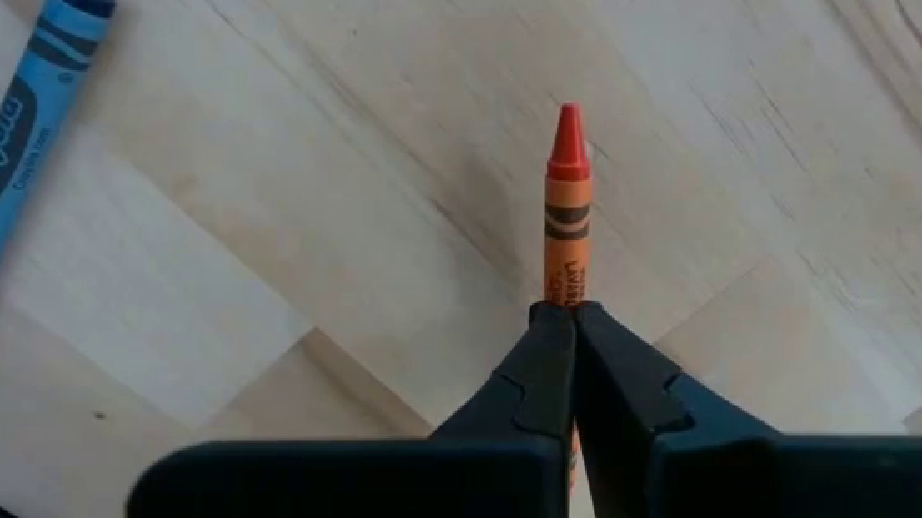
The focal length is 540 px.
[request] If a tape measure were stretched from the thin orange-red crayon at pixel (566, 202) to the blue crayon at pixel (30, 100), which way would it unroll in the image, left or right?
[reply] left
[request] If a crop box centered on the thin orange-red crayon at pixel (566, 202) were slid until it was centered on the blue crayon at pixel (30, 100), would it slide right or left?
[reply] left
